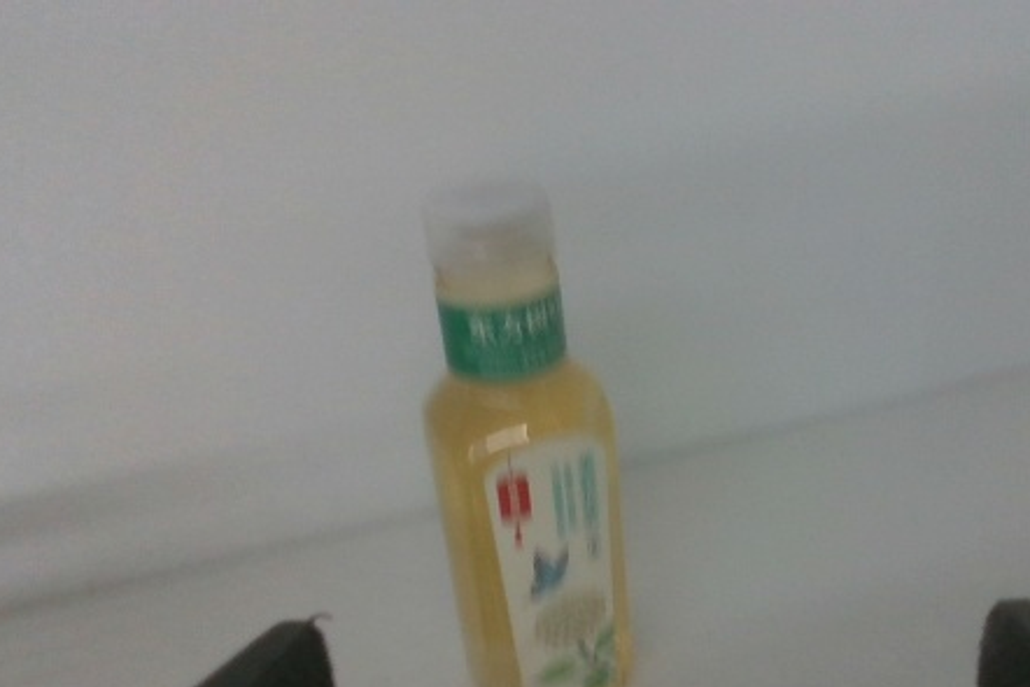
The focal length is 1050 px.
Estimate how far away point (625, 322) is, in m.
0.541
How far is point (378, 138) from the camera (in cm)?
45.1
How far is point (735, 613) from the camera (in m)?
0.476
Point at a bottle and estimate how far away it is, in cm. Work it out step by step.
Location: (518, 422)
Edge pixels: (434, 466), (613, 433)
Size in the image = √((613 − 434)² + (466 − 433)²) = 182 px
Real size ≈ 6.3 cm
Depth = focal length × real size ÷ size in the image = 1050 × 6.3 ÷ 182 = 36.3 cm
